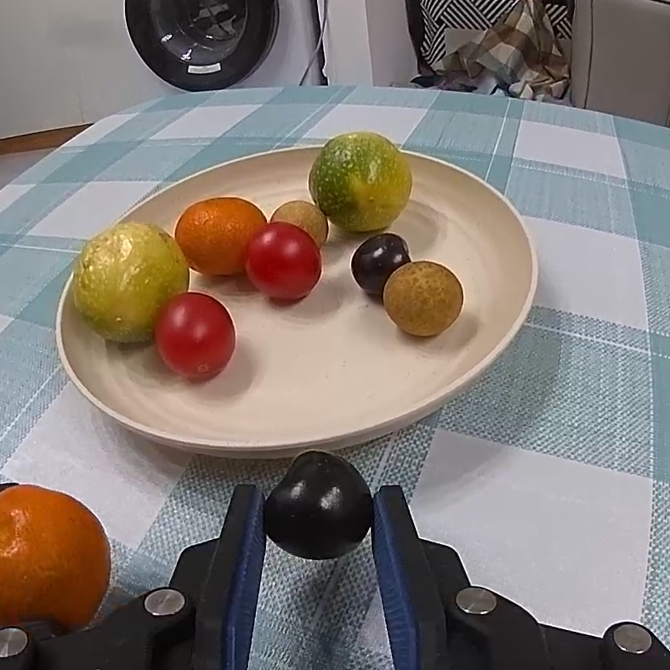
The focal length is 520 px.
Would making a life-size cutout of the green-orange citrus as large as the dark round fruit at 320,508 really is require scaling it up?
no
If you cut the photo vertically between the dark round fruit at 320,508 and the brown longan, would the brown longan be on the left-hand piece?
no
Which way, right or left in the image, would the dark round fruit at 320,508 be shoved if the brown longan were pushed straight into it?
left
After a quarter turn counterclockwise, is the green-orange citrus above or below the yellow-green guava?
above
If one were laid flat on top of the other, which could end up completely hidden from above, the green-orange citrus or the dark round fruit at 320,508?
the dark round fruit
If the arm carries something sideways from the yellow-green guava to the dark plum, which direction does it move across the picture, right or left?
right
